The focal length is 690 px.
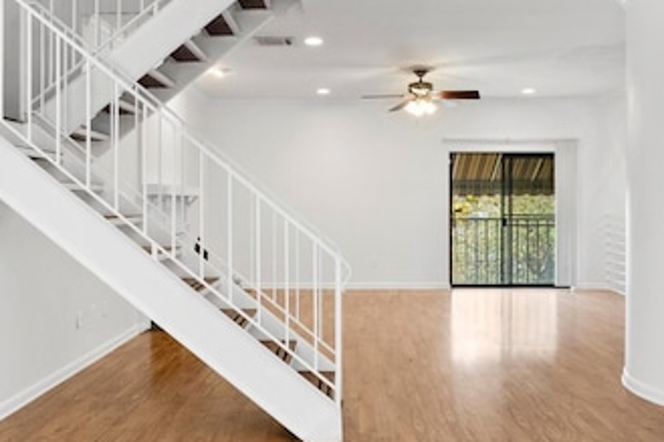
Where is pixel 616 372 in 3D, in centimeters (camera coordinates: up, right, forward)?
(-108, 203, 489)

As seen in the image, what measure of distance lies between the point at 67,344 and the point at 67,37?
224cm

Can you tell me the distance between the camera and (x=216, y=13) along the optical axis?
4233 mm

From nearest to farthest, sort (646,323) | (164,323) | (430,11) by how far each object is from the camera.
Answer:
(164,323), (646,323), (430,11)

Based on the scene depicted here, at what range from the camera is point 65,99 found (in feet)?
14.3

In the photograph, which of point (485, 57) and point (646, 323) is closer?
point (646, 323)

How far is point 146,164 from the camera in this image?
250 inches

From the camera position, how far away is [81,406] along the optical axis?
13.6 feet

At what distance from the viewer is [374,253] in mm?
9679

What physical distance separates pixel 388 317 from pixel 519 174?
3869mm

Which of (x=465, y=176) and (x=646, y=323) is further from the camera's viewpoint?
(x=465, y=176)

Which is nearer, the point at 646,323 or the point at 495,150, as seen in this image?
the point at 646,323

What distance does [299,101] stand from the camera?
31.6ft

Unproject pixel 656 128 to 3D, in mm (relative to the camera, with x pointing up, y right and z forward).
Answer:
(565, 1976, 4148)

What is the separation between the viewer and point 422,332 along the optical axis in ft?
21.4

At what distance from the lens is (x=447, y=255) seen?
967 cm

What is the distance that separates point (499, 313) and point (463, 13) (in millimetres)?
3594

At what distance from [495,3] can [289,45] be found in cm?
215

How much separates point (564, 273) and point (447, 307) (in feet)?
9.09

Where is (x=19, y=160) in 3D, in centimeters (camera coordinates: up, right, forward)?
(29, -149, 336)

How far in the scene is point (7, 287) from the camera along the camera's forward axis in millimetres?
3983

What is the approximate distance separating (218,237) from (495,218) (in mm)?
3990

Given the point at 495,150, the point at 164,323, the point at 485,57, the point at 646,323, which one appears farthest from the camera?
the point at 495,150
